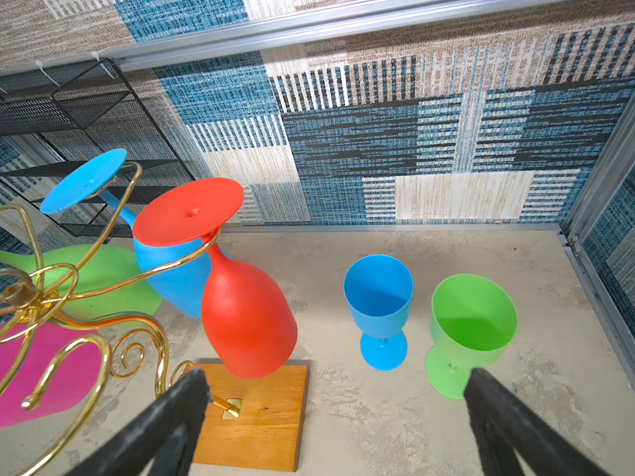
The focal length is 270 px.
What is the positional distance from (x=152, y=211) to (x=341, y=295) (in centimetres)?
37.1

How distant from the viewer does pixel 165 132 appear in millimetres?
603

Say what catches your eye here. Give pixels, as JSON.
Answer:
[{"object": "green glass", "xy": [471, 317]}, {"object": "blue glass", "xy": [379, 296]}]

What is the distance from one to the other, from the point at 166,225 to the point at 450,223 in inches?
22.54

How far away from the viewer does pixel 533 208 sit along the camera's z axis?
0.51 m

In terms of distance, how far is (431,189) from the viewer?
0.55 meters

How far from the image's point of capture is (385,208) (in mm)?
607

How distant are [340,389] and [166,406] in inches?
14.93

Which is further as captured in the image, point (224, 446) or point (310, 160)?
point (310, 160)

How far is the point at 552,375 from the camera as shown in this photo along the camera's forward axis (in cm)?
35.0

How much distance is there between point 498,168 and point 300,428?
53.1cm

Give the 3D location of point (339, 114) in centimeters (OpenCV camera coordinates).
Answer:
(4.2, -21.2, 48.6)

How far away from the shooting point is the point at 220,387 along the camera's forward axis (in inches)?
17.15

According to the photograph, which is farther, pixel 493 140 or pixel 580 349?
pixel 493 140

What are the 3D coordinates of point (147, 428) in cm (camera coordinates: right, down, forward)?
(-4.2, 4.5, 7.2)

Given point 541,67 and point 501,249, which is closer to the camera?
point 541,67

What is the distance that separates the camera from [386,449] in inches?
13.69

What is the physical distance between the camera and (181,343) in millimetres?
529
